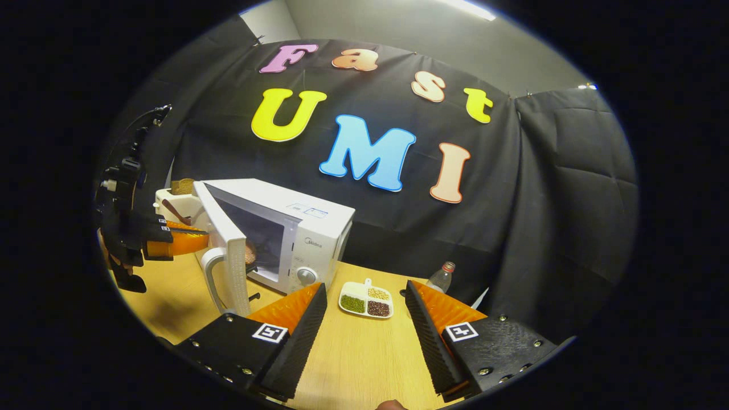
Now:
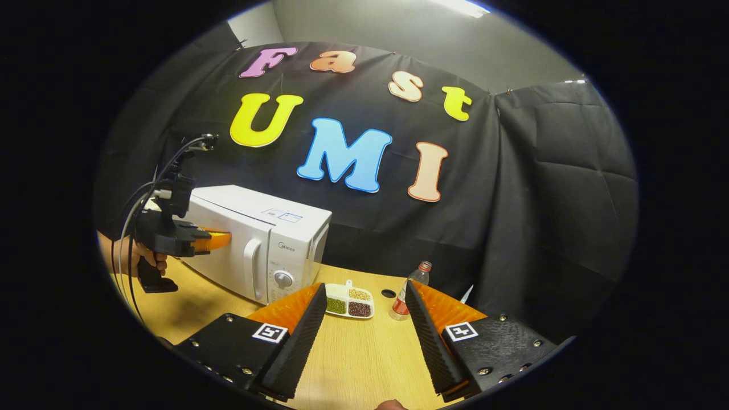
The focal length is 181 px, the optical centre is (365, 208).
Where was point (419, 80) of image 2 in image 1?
[441, 80]
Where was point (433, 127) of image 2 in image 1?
[455, 129]
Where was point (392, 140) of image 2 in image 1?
[416, 140]
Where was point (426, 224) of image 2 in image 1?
[446, 226]
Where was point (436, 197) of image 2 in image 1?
[458, 198]
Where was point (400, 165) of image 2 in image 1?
[423, 166]
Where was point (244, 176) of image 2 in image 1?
[265, 170]
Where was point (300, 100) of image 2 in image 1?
[324, 96]
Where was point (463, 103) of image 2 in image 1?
[485, 106]
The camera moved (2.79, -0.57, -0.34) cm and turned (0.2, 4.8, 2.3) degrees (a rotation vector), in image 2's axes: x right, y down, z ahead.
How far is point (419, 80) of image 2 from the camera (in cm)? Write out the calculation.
Same point in image 1: (441, 80)
Lens distortion: too large to triangulate
Depth by eye ≈ 74.0 cm
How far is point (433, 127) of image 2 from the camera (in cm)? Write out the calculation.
Same point in image 1: (455, 129)
Lens distortion: too large to triangulate
Depth by eye ≈ 76.8 cm
